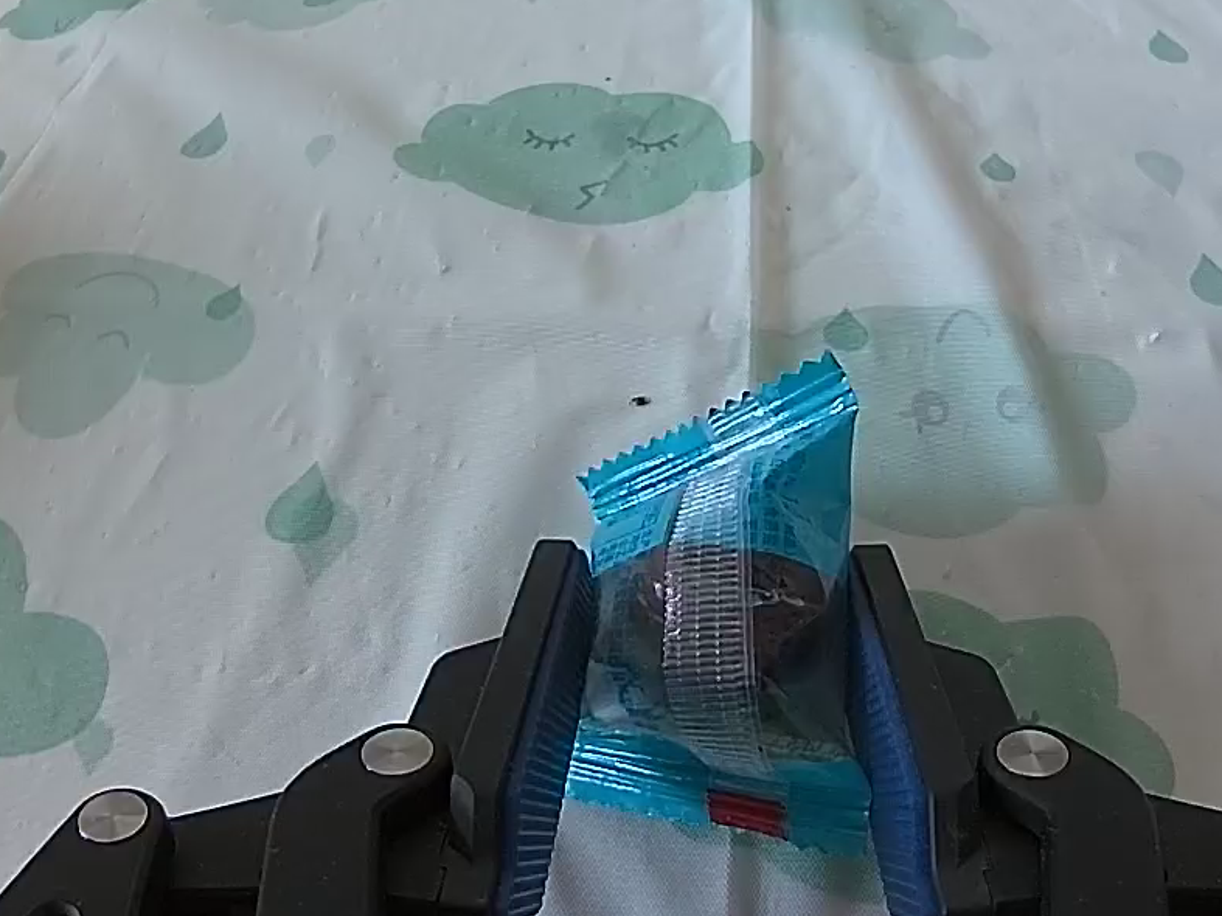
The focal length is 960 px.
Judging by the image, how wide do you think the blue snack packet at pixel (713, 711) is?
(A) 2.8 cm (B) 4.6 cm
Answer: A
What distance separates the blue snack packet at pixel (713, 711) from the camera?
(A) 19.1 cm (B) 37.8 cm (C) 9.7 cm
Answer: C
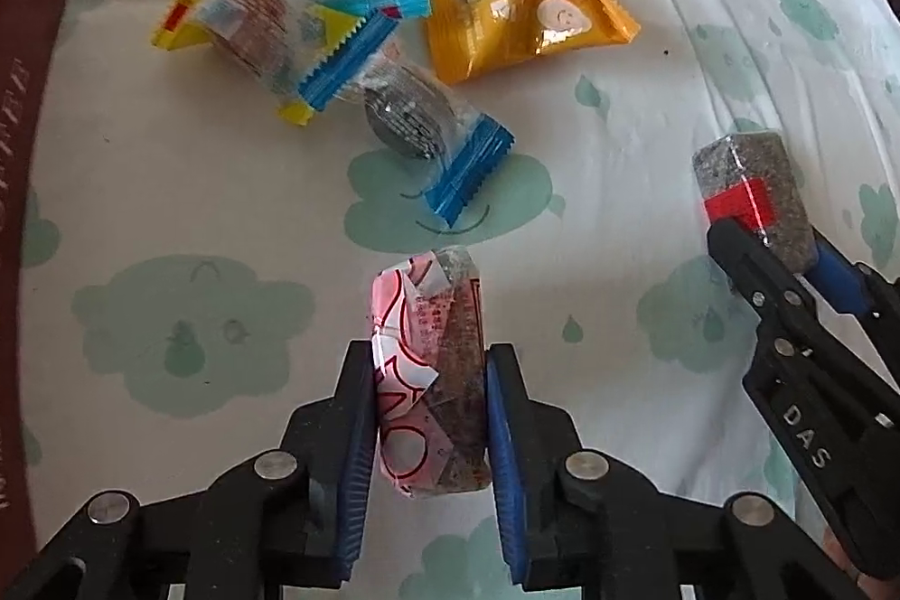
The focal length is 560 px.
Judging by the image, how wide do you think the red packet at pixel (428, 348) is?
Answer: 2.1 cm.
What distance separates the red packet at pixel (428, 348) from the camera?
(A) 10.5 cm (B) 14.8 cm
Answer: A
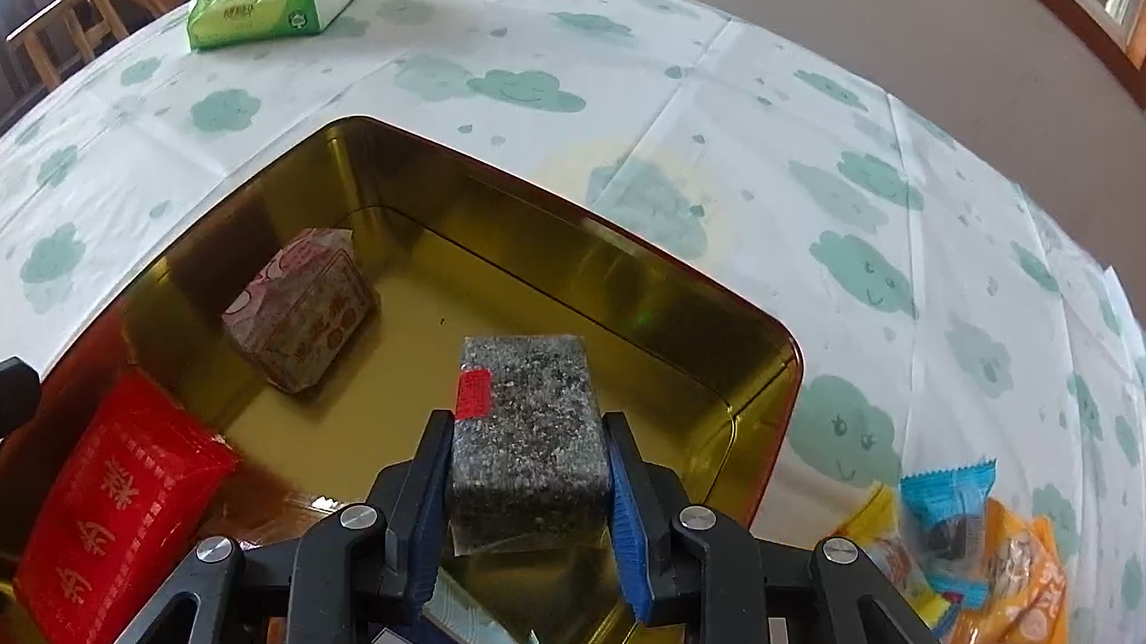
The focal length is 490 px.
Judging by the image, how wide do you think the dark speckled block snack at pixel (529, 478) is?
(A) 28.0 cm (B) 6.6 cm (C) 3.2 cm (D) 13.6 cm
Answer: C
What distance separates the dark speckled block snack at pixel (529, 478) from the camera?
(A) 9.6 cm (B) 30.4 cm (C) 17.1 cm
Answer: A
